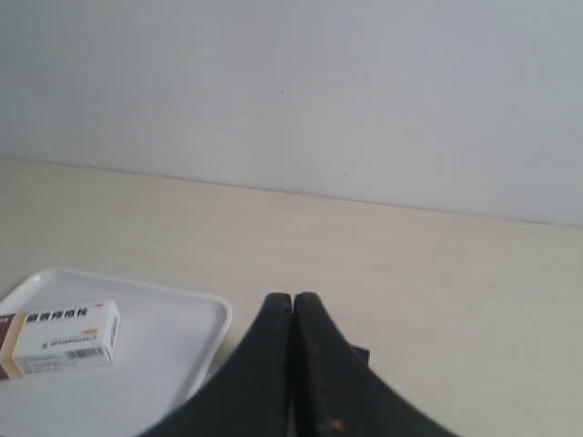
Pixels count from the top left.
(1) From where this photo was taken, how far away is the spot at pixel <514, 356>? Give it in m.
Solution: Somewhere near 0.432 m.
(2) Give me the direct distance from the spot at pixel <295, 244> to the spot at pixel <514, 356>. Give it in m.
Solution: I get 0.265 m.
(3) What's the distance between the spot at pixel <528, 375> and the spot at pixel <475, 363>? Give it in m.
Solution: Just about 0.046 m.
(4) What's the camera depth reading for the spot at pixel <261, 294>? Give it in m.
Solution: It's 0.502 m away.
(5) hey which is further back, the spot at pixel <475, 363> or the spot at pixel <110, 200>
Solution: The spot at pixel <110, 200> sits farther back.
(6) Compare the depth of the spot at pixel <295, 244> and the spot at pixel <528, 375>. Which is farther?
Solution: It's the spot at pixel <295, 244>.
